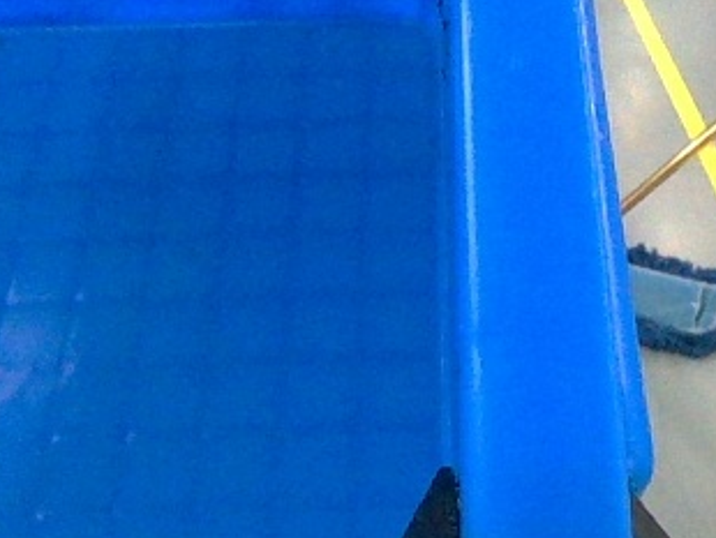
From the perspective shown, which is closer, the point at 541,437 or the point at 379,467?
the point at 541,437

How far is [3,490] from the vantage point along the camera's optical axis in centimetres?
25.6

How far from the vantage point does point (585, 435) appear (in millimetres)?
83

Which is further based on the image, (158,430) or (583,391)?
(158,430)

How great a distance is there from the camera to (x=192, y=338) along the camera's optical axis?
27.3cm

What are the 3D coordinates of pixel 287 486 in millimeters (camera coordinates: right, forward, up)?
(-18, 249, -58)

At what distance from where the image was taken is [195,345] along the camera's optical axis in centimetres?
27.2

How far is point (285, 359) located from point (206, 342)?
0.077 ft

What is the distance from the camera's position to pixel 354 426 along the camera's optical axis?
25.6 centimetres

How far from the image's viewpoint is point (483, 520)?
7.9 cm

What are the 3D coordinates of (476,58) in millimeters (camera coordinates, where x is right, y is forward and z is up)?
(13, 103, 23)

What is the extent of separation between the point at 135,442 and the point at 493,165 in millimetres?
183

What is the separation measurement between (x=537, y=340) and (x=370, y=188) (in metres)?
0.20

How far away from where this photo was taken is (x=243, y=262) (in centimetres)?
28.3

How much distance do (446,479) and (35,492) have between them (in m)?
0.19

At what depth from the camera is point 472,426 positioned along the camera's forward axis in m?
0.09

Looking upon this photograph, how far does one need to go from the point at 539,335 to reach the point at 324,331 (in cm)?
18.3

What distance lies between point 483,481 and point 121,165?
0.24 m

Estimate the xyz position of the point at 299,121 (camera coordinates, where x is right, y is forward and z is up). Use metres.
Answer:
(-0.018, 0.299, 0.047)

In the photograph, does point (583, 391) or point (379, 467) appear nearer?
point (583, 391)

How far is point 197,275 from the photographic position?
282 millimetres
